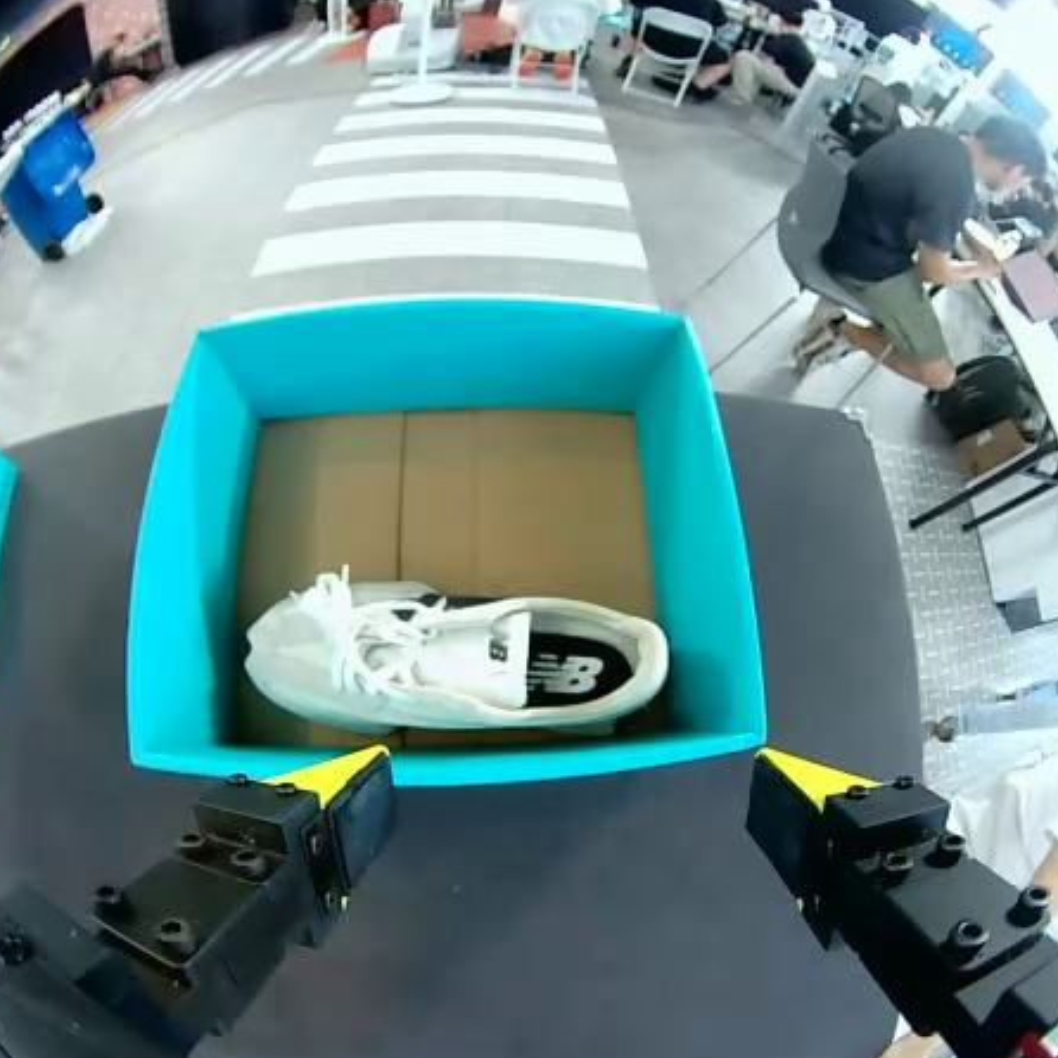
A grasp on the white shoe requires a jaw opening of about seventy-two millimetres.
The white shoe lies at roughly two hundred seventy-seven millimetres from the camera.
